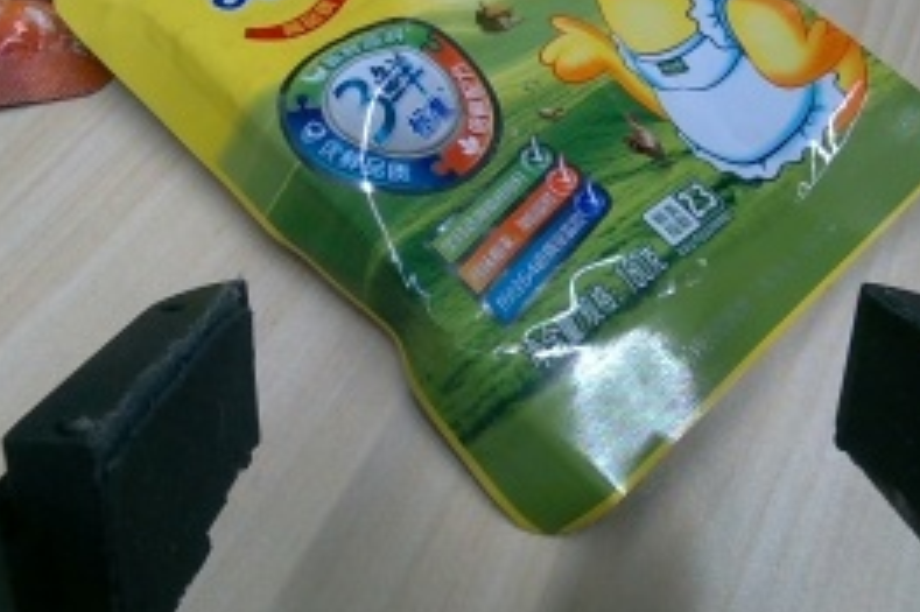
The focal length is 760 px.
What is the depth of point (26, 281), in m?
0.140
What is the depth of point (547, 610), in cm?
11.8
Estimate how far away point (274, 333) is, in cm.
13.9
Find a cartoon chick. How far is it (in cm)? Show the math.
Location: (753, 75)
Edge pixels: (601, 7), (845, 129)
Span in the image = √((845 − 601)² + (129 − 7)²) = 273 px
True span ≈ 5.8 cm
Depth = focal length × true span / span in the image = 760 × 5.8 / 273 = 16.1 cm
